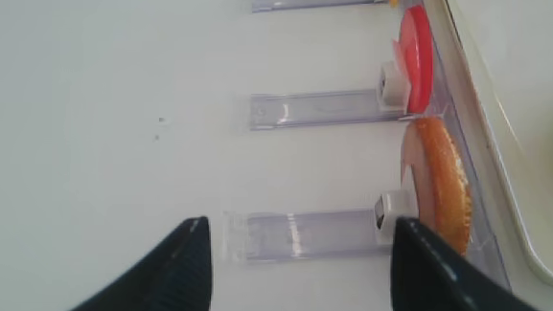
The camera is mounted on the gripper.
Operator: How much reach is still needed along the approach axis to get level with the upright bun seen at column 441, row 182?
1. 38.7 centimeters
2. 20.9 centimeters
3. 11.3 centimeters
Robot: 3
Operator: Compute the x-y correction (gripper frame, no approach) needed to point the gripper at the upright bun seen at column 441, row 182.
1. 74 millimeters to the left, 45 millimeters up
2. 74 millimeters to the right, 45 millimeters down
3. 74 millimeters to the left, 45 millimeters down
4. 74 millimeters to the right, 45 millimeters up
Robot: 2
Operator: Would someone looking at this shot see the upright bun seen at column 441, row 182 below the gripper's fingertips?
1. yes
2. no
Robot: 2
